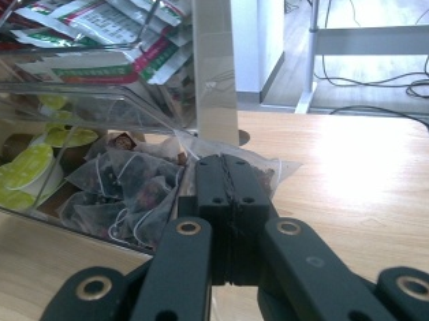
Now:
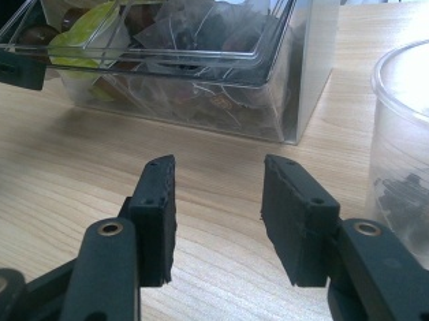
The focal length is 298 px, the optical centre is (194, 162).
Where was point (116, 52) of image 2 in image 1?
[52, 189]
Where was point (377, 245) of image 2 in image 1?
on the gripper
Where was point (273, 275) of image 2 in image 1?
out of view
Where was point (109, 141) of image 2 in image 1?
[44, 261]
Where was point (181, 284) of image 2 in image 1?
out of view
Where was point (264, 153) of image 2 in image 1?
hidden
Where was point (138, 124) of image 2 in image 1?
[72, 242]
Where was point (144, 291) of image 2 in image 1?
out of view
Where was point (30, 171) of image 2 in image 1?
out of view
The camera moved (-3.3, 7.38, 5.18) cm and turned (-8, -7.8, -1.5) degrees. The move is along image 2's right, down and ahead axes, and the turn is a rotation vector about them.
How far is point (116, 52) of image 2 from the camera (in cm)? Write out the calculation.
Same point in image 1: (52, 189)
Lens distortion: small
Without the rotation = (52, 189) rotated by (8, 7.8, 1.5) degrees = (99, 144)
Disparity in y = 144 - 52 = 92 px
Pixels from centre = 144 - 162 = -18 px
Depth = (focal length * move down - pixels from centre * move ahead) / disparity = (298 * 7.38 - (-18) * 5.18) / 92 = (2199.24 - (-93.24)) / 92 = 2292.48 / 92 = 24.9 cm
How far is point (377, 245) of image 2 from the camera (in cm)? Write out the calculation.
Same point in image 1: it moves with the camera, so can't triangulate
Depth ~ 6.2 cm
